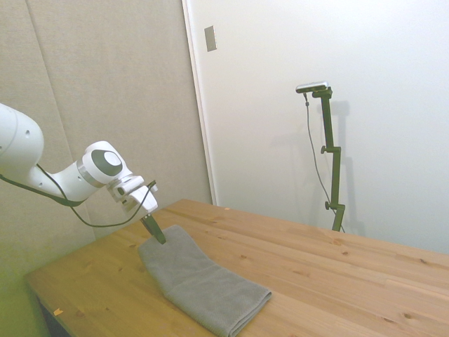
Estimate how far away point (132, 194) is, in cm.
75.0
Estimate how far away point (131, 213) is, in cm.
85.9
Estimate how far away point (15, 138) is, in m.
0.491
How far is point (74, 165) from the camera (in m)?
0.716
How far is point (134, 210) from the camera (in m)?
0.826
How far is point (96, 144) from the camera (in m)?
0.793
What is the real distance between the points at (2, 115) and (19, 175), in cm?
14.8
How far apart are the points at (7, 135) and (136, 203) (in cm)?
36.6
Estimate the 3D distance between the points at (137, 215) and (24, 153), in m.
0.372
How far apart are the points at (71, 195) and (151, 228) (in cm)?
23.4
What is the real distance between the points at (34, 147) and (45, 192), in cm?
18.2
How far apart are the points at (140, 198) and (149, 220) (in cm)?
10.1
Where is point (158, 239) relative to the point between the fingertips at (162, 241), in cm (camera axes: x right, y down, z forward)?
-1.0, -0.7, -1.2
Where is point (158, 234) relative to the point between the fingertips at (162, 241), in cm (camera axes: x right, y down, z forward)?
-0.8, -2.4, -1.0
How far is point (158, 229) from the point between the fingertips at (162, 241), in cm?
3.8
